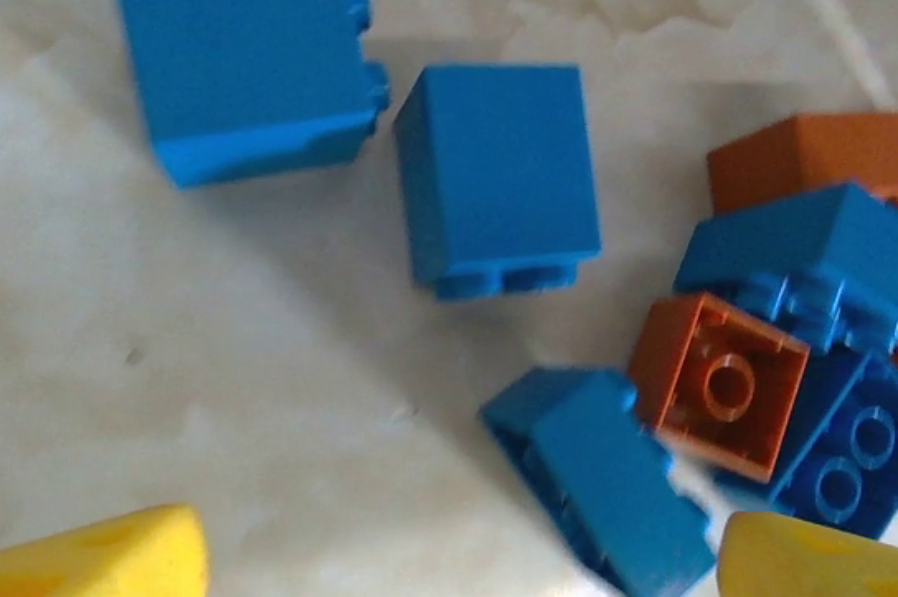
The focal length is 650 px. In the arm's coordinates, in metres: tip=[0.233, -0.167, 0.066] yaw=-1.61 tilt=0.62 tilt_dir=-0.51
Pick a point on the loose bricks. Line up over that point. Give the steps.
Loose bricks: at (499, 177)
Where the gripper would land: (389, 481)
Error right in the image: about 0.013 m
Error up in the image: about 0.061 m
Image right, in the arm's axes = (cos(yaw), sin(yaw)) = (cos(-1.61), sin(-1.61)) = (-0.039, -0.999)
Image up, in the arm's axes = (-sin(yaw), cos(yaw)) = (0.999, -0.039)
Move = error right * image right + error up * image up = 0.013 * (-0.039, -0.999) + 0.061 * (0.999, -0.039) = (0.060, -0.015) m
Target = tip + move = (0.233, -0.167) + (0.060, -0.015) = (0.293, -0.182) m
Distance to move = sqrt(0.060^2 + (-0.015)^2) = 0.062 m
Lined up before moving (within 0.02 m)? 0.062 >= 0.02, so no
